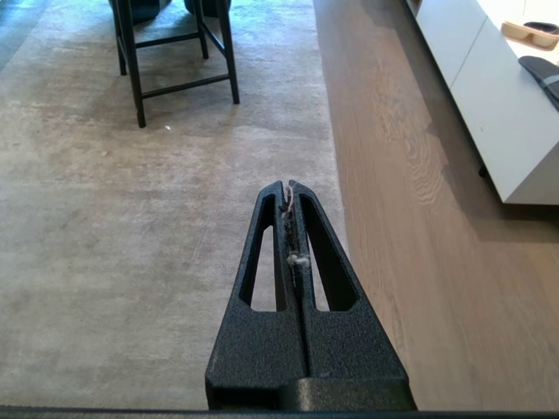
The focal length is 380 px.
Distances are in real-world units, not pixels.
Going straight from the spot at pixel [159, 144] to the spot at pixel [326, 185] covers 63 cm.
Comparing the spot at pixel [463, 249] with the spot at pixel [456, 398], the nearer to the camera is the spot at pixel [456, 398].
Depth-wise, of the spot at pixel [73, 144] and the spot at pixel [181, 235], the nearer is the spot at pixel [181, 235].
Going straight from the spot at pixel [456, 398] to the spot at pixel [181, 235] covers 85 cm.
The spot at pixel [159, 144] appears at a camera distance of 138 cm.
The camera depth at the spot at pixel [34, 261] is 105 cm.
